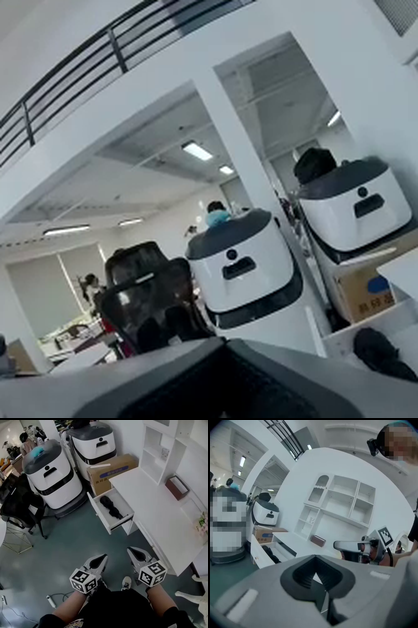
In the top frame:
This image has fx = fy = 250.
1. Which is nearest the camera out of the umbrella at (381, 352) and the spot at pixel (397, 94)?
A: the umbrella at (381, 352)
B: the spot at pixel (397, 94)
A
2. How long would a straight line from the umbrella at (381, 352) to the spot at pixel (67, 270) be?
A: 6.0 m
B: 3.2 m
C: 1.7 m
D: 0.9 m
A
3. quick q: the spot at pixel (67, 270) farther from cam than the spot at pixel (18, 130)?
A: Yes
B: No
A
4. Report the depth value at the spot at pixel (47, 315).
A: 0.6 m
B: 4.6 m
C: 1.2 m
D: 2.3 m
B
